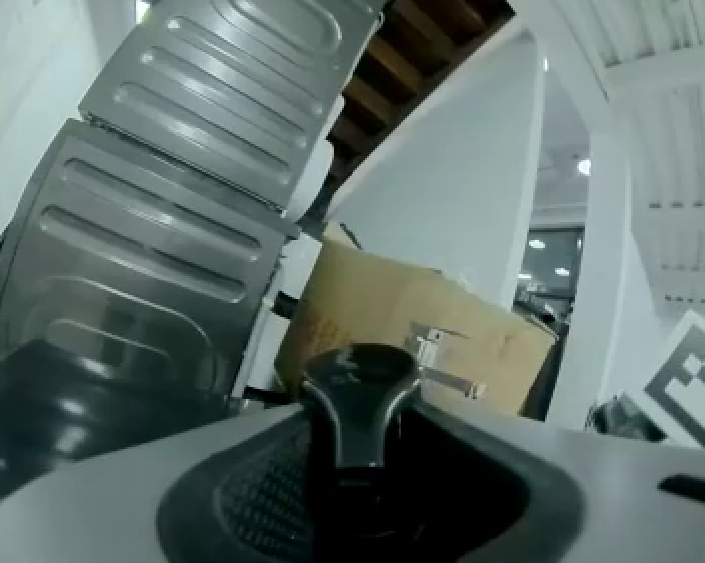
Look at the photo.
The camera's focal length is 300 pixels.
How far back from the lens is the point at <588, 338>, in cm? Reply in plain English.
Close to 137.5 centimetres.
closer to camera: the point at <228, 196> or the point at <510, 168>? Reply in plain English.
The closer one is the point at <228, 196>.
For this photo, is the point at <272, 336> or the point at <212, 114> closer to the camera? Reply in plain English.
It's the point at <212, 114>.
